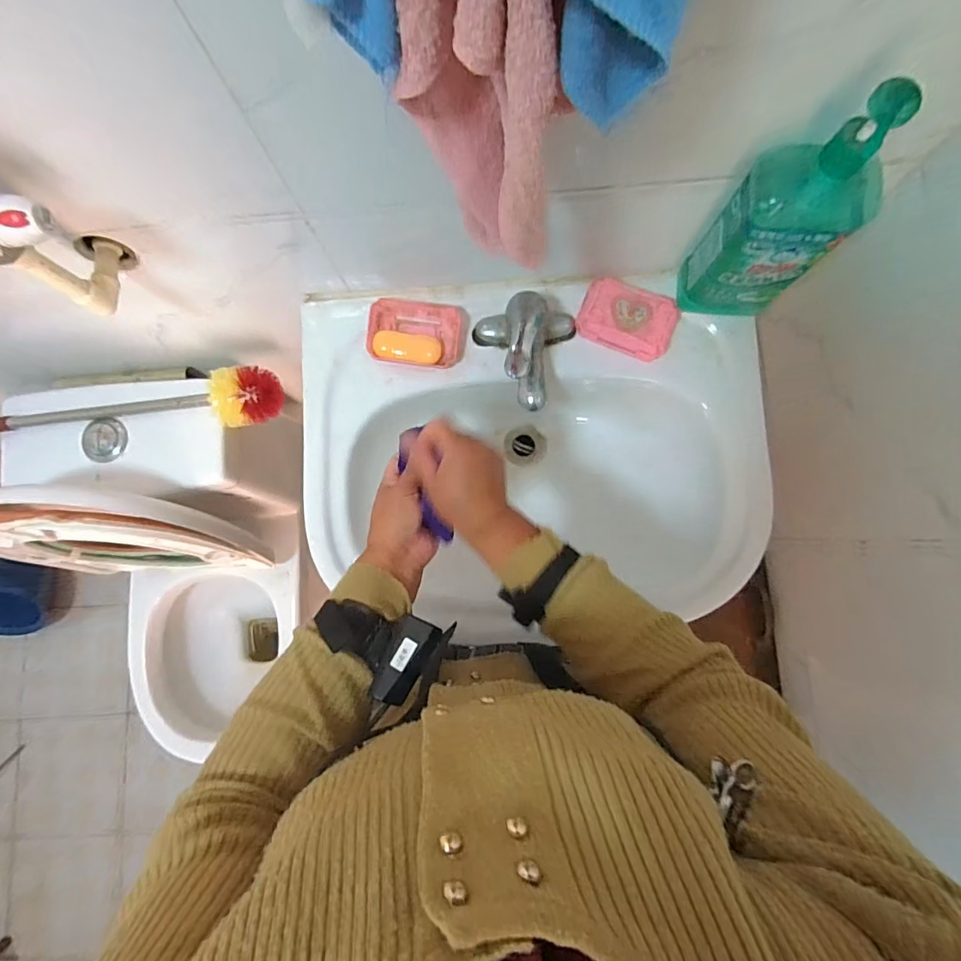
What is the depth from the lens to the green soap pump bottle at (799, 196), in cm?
46.2
